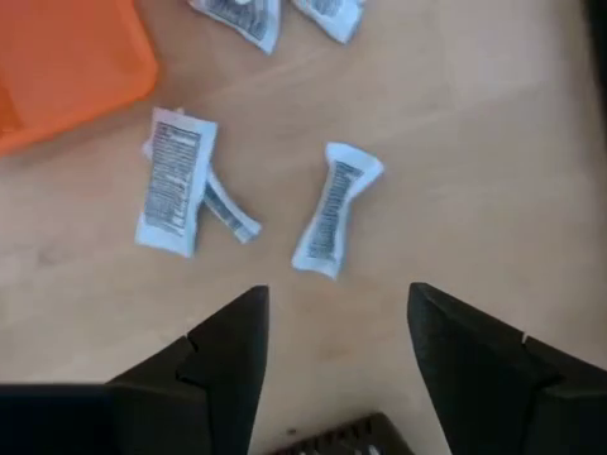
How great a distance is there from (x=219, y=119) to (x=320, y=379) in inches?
5.49

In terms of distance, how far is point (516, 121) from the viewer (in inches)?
7.34

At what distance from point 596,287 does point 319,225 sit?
145mm

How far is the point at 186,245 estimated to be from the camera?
0.188 m

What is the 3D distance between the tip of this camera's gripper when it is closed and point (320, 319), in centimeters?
10.0

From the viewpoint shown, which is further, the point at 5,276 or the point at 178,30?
the point at 5,276

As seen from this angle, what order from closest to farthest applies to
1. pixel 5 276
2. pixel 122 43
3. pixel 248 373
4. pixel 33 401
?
pixel 33 401, pixel 248 373, pixel 122 43, pixel 5 276

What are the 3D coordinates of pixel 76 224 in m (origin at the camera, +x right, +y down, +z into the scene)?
(-0.107, -0.002, 0.189)

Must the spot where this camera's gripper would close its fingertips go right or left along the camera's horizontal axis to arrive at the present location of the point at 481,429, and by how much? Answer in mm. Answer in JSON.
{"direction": "right", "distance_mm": 23}

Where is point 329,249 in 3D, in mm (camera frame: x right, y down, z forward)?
(12, 10, 195)

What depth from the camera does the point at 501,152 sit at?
0.189 m

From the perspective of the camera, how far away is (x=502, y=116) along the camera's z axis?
0.186 m

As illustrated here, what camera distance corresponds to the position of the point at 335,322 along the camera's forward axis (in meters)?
0.206

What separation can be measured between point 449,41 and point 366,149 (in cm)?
5.8

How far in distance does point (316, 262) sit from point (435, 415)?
4.30 inches

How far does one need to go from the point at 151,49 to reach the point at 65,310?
131 mm

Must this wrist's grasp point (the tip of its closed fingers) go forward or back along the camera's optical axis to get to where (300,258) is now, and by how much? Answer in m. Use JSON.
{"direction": "forward", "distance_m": 0.087}

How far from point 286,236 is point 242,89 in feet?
0.228

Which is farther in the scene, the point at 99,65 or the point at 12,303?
the point at 12,303

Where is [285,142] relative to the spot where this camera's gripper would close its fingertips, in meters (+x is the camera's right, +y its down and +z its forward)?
(-0.017, -0.058, 0.076)

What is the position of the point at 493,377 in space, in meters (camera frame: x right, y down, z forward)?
(0.031, 0.025, 0.067)

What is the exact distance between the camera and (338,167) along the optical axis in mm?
186

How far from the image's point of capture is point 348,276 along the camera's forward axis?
0.201m

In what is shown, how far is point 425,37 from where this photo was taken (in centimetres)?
17.7

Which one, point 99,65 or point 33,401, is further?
point 99,65

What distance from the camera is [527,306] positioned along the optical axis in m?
0.208

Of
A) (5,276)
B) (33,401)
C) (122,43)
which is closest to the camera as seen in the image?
(33,401)
